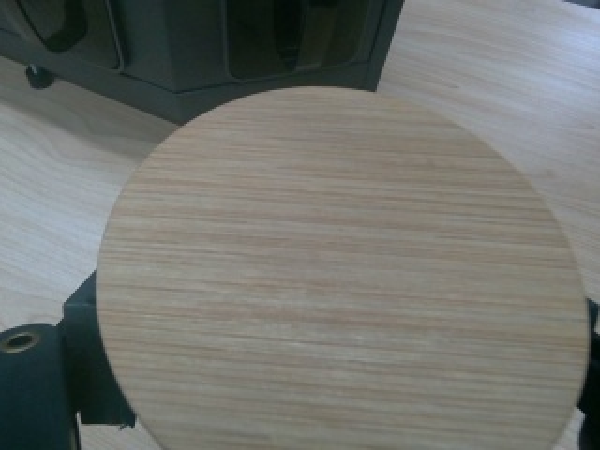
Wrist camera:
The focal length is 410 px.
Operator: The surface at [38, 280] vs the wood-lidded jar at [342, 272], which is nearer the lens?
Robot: wood-lidded jar at [342, 272]
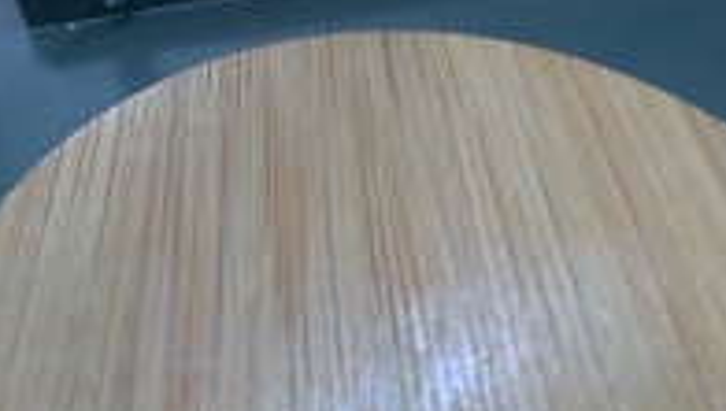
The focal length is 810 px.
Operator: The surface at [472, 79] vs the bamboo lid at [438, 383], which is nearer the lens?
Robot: bamboo lid at [438, 383]
